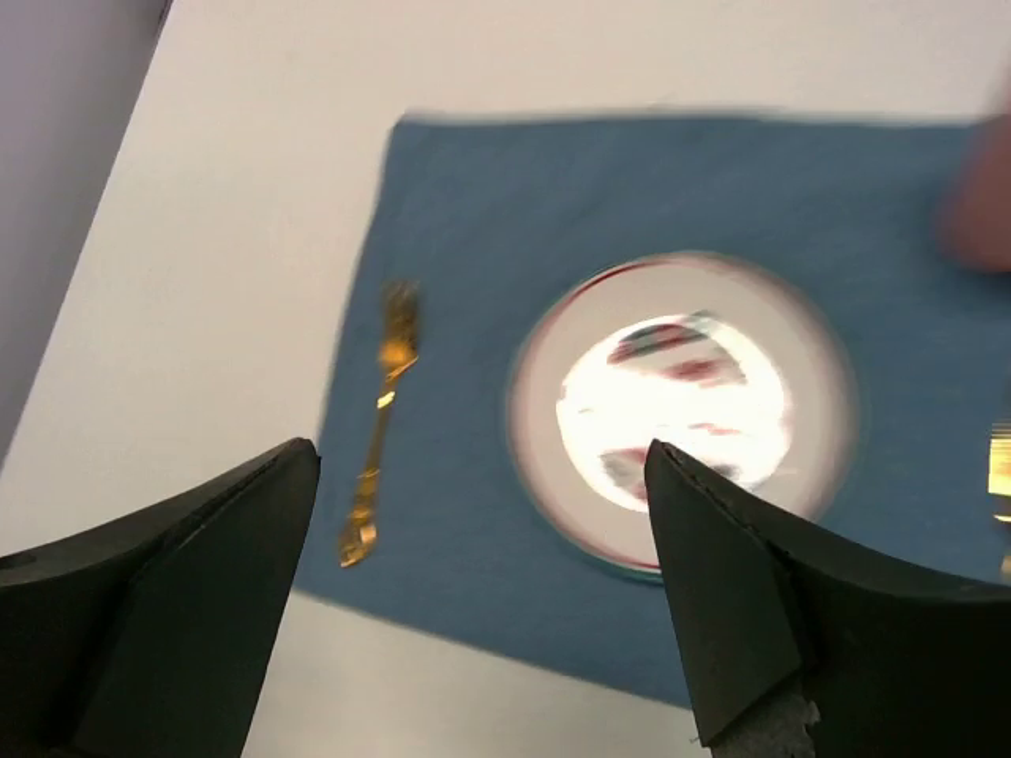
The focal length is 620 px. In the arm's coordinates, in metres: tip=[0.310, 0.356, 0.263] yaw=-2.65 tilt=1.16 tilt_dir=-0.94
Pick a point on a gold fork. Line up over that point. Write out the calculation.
Gold fork: pixel (398, 351)
Spot straight below the gripper: (623, 511)
Gap right in the image ≈ -0.157 m
Gap up in the image ≈ 0.116 m
Image right, in the arm's axes = (cos(yaw), sin(yaw)) = (cos(-2.65), sin(-2.65)) = (-0.882, -0.472)
Image up, in the arm's axes = (-sin(yaw), cos(yaw)) = (0.472, -0.882)
Move = gap right × image right + gap up × image up = -0.157 × (-0.882, -0.472) + 0.116 × (0.472, -0.882) = (0.193, -0.028) m
New position = tip + move = (0.310, 0.356) + (0.193, -0.028) = (0.503, 0.328) m
Distance to move = √(0.193² + (-0.028)²) = 0.195 m
Already lined up (within 0.02 m)? 0.195 ≥ 0.02, so no
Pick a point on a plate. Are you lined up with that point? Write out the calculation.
Plate: pixel (692, 351)
Spot straight below the gripper: (623, 511)
Gap right in the image ≈ 0.047 m
Gap up in the image ≈ 0.098 m
Image right, in the arm's axes = (cos(yaw), sin(yaw)) = (cos(-2.65), sin(-2.65)) = (-0.882, -0.472)
Image up, in the arm's axes = (-sin(yaw), cos(yaw)) = (0.472, -0.882)
Move = gap right × image right + gap up × image up = 0.047 × (-0.882, -0.472) + 0.098 × (0.472, -0.882) = (0.005, -0.109) m
New position = tip + move = (0.310, 0.356) + (0.005, -0.109) = (0.315, 0.247) m
Distance to move = √(0.005² + (-0.109)²) = 0.109 m
Lined up (within 0.02 m)? 0.109 ≥ 0.02, so no
